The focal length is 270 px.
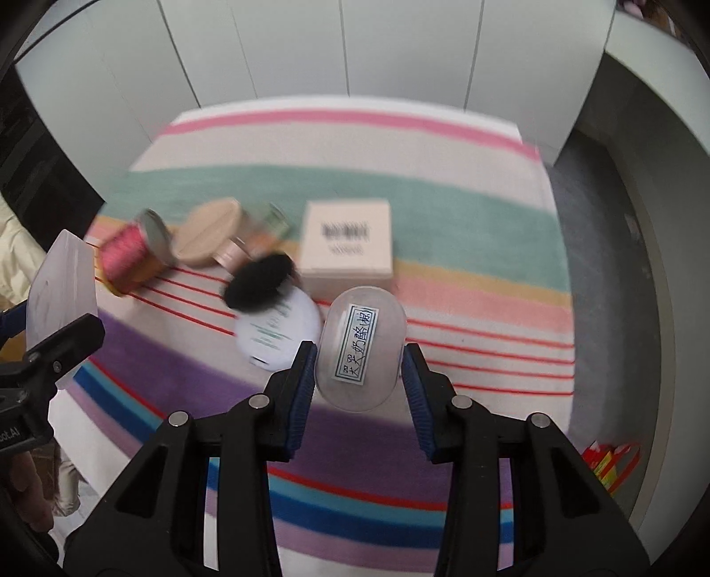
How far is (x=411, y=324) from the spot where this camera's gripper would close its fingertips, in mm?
58

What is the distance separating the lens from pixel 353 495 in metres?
0.13

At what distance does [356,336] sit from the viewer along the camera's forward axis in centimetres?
11.5

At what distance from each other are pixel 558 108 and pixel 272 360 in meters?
1.15

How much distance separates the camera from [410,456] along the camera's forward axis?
0.14 m

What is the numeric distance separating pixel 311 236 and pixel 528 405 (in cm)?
18.0

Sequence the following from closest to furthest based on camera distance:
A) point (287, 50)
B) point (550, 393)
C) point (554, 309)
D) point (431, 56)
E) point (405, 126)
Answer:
point (550, 393) < point (554, 309) < point (405, 126) < point (431, 56) < point (287, 50)

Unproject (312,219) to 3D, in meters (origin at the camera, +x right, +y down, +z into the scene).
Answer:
(-0.027, -0.036, 0.161)

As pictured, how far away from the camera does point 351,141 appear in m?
0.26

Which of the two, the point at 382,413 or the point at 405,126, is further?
the point at 405,126

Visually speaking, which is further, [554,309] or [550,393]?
[554,309]

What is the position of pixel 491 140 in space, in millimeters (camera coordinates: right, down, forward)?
(156, -160, 258)

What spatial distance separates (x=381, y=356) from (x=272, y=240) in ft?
0.43

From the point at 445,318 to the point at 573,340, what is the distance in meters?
0.11

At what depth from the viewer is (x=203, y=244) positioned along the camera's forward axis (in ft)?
0.62

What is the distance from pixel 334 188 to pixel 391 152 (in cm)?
7.4

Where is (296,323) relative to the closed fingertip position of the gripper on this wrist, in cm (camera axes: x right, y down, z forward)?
(-3.8, -1.0, 3.3)

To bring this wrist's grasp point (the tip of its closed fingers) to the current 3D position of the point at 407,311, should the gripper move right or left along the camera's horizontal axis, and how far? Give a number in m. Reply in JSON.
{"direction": "right", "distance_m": 0.033}

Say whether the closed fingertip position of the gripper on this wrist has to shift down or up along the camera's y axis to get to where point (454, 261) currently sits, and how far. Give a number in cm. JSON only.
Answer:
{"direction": "up", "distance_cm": 5.0}

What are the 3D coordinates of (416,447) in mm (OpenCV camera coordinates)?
(36, 102, 141)

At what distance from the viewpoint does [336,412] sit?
153 millimetres

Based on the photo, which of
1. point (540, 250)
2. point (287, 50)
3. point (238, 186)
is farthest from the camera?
point (287, 50)

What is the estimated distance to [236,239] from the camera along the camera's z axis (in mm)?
191

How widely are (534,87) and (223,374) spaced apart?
1.13 metres

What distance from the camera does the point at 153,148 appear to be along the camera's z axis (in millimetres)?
308

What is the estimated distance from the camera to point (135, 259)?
6.41 inches

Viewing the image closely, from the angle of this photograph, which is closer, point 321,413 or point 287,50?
point 321,413
